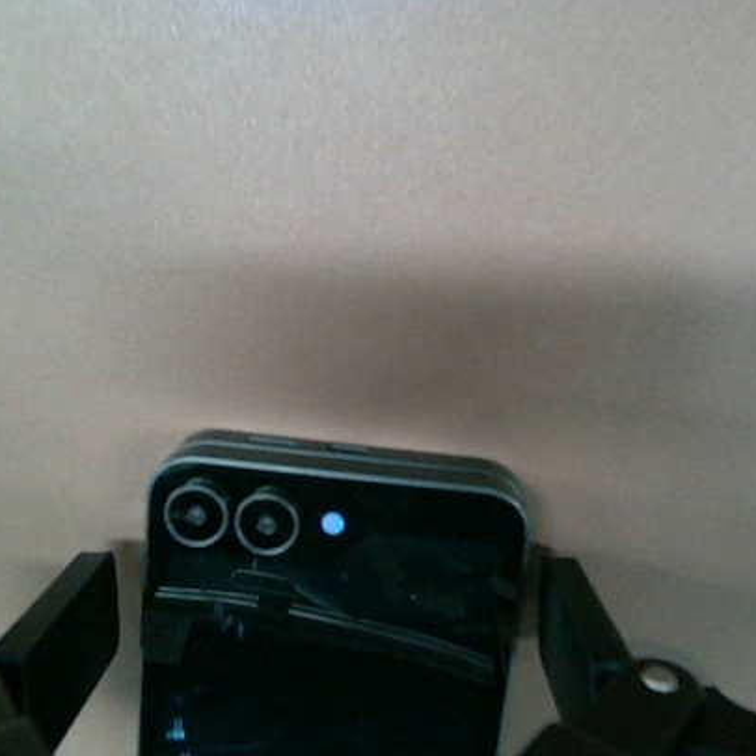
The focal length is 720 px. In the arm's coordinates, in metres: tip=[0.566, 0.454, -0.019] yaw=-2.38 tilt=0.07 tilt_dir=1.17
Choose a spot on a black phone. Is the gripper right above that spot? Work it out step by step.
Black phone: at (334, 583)
Going straight down, the gripper lands at: (335, 574)
Error right in the picture ≈ 0.004 m
Error up in the picture ≈ 0.013 m
Picture right, in the arm's axes = (cos(yaw), sin(yaw)) = (cos(-2.38), sin(-2.38)) = (-0.724, -0.690)
Picture up, in the arm's axes = (-sin(yaw), cos(yaw)) = (0.690, -0.724)
Move = error right × picture right + error up × picture up = 0.004 × (-0.724, -0.690) + 0.013 × (0.690, -0.724) = (0.006, -0.012) m
Goal = tip + move = (0.566, 0.454) + (0.006, -0.012) = (0.572, 0.442) m
Length of the move = √(0.006² + (-0.012)²) = 0.013 m
Lined up (within 0.02 m)? 0.013 < 0.02, so yes
